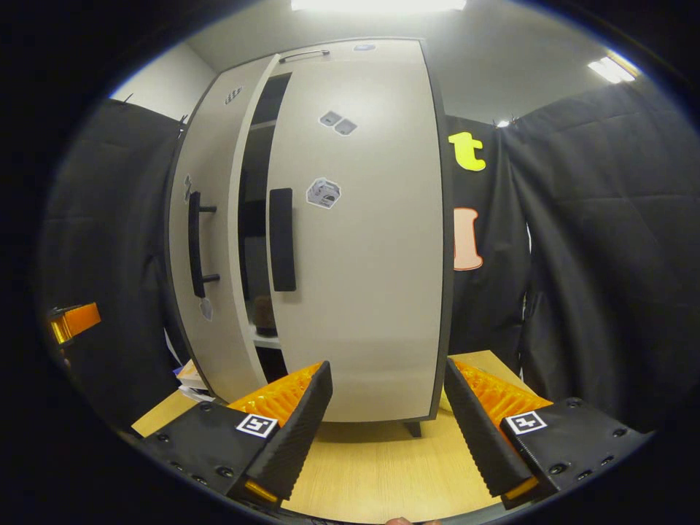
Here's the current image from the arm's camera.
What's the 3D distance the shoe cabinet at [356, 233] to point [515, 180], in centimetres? about 109.8 cm
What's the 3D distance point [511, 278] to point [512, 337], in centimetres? about 34.4 cm
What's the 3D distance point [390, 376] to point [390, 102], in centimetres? about 47.3 cm
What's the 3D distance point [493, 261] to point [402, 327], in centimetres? about 86.8 cm
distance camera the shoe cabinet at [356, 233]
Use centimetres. about 28.5 cm
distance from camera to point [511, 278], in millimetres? about 889 mm
